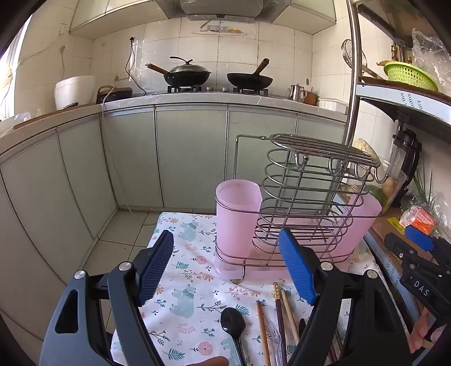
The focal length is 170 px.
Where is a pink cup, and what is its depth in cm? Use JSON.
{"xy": [235, 229], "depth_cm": 22.4}
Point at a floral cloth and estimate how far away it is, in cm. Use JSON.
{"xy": [180, 318], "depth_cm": 20.0}
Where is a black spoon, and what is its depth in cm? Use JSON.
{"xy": [232, 320], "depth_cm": 19.8}
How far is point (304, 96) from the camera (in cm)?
106.5
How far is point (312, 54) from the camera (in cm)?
109.5
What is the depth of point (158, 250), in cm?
8.5
